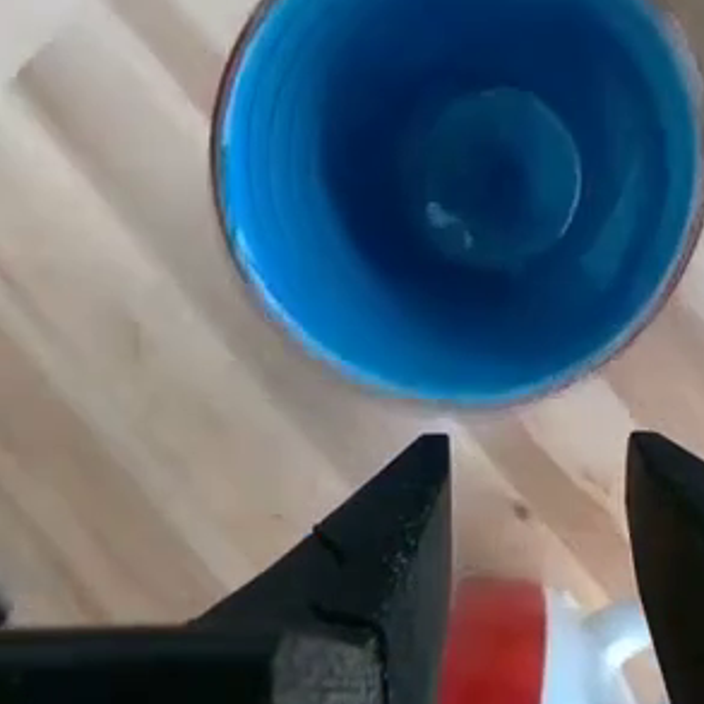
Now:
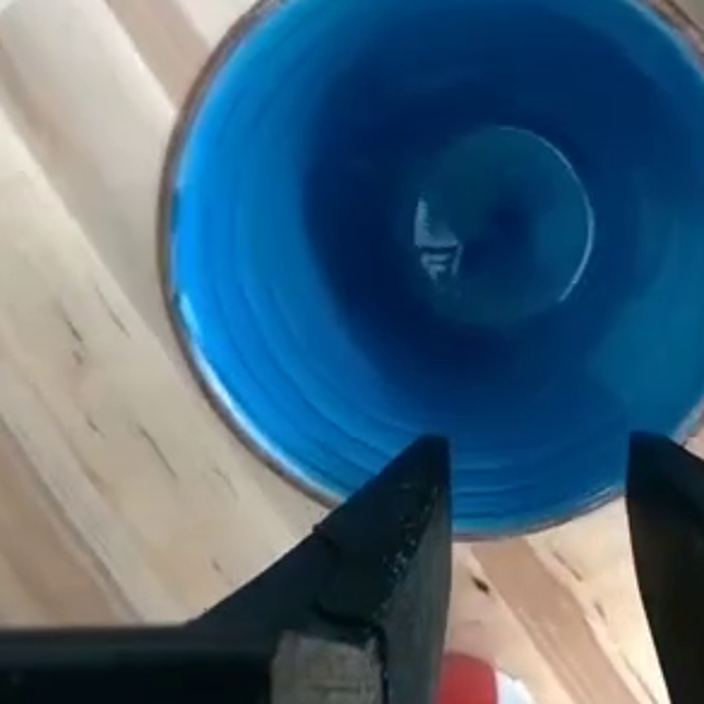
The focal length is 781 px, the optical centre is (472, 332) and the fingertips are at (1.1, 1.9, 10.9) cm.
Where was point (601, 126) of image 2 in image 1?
[566, 71]
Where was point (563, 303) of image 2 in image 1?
[562, 239]
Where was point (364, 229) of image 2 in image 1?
[379, 192]
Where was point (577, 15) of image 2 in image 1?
out of view
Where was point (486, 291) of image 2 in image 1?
[494, 237]
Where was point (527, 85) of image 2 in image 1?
[499, 43]
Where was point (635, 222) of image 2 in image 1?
[611, 158]
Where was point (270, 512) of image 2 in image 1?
[321, 464]
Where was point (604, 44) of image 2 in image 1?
[566, 0]
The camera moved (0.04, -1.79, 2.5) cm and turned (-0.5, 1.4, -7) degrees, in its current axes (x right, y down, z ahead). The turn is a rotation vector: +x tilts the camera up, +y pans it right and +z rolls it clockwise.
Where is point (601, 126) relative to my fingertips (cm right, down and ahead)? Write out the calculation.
Same point in image 1: (566, 71)
Lens distortion: small
With the camera's turn undone = (566, 71) rotated by (0.5, -1.4, 7) degrees = (578, 77)
Parallax in y = 77 - 126 = -49 px
Pixels from centre = 77 - 332 = -255 px
Depth = (focal length · move down - pixels from centre · move ahead) / parallax = (781 · (-1.79) - (-255) · 2.5) / (-49) = (-1397.99 - (-637.5)) / (-49) = -760.49 / (-49) = 15.5 cm
Right of the camera = (x - centre x) · depth / focal length = (601 - 472) · 15.5 / 781 = 2.6 cm
Down from the camera = (y - centre y) · depth / focal length = (126 - 332) · 15.5 / 781 = -4.1 cm
From the fingertips = (right, down, depth) - fingertips = (2.6, -4.1, 15.5) - (1.1, 1.9, 10.9) = (1.5, -6.0, 4.6) cm
Between the fingers? no
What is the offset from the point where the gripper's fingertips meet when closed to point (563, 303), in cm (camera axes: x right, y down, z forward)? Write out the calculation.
Same point in image 1: (562, 239)
Lens distortion: small
With the camera's turn undone = (562, 239) rotated by (0.5, -1.4, 7) degrees = (554, 243)
Parallax in y = 243 - 303 = -60 px
Pixels from centre = 243 - 332 = -89 px
Depth = (focal length · move down - pixels from centre · move ahead) / parallax = (781 · (-1.79) - (-89) · 2.5) / (-60) = (-1397.99 - (-222.5)) / (-60) = -1175.49 / (-60) = 19.6 cm
Right of the camera = (x - centre x) · depth / focal length = (563 - 472) · 19.6 / 781 = 2.3 cm
Down from the camera = (y - centre y) · depth / focal length = (303 - 332) · 19.6 / 781 = -0.7 cm
From the fingertips = (right, down, depth) - fingertips = (2.3, -0.7, 19.6) - (1.1, 1.9, 10.9) = (1.2, -2.6, 8.7) cm
Between the fingers? no
